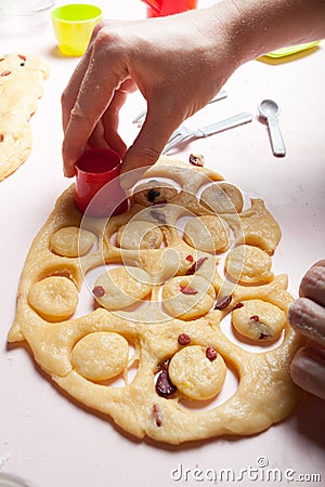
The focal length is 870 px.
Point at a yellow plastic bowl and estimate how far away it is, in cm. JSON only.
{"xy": [75, 26], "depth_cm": 85.4}
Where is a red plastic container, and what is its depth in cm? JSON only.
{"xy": [100, 184], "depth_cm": 65.6}
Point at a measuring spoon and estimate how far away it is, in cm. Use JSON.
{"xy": [273, 126], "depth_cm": 78.1}
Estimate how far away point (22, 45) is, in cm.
89.4
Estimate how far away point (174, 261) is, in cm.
64.1
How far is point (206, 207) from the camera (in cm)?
68.9
